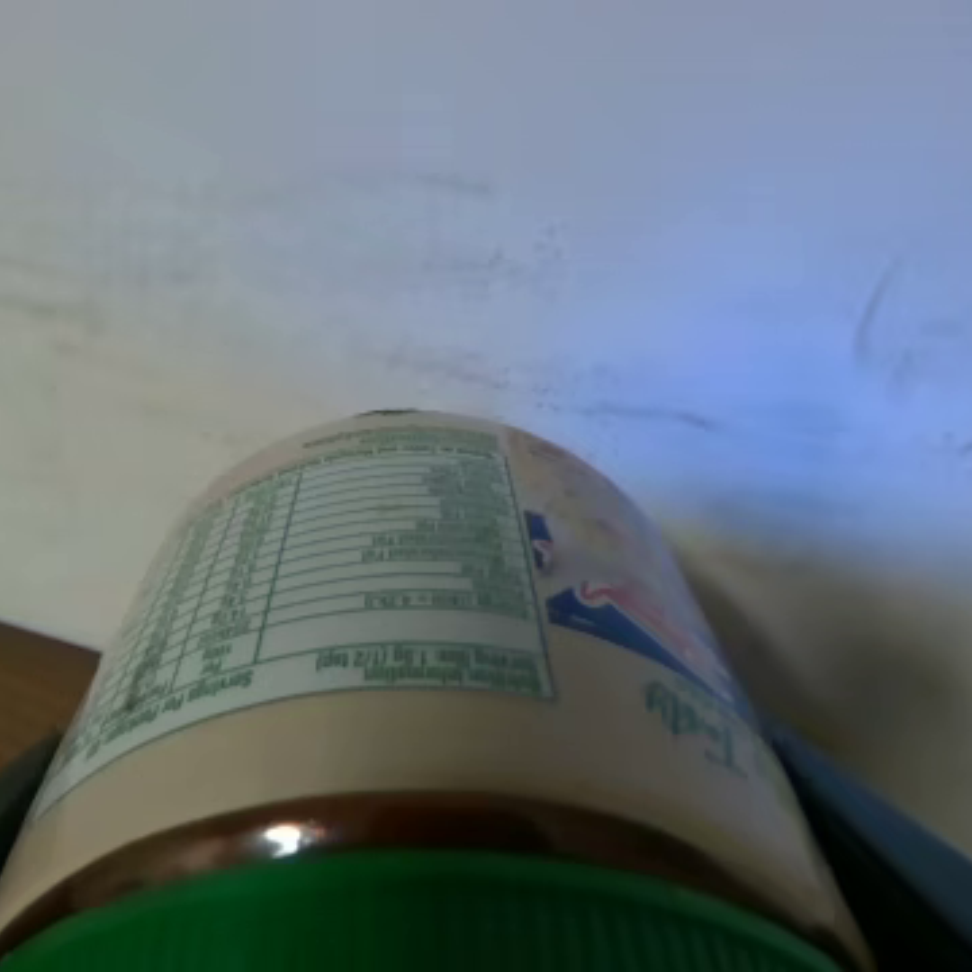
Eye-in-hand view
1. How far is the jar from the fingertips, broken down into sideways, up-down and forward-back (cm)? Count left and up and forward as positive.
(-0.2, +3.2, -3.0)
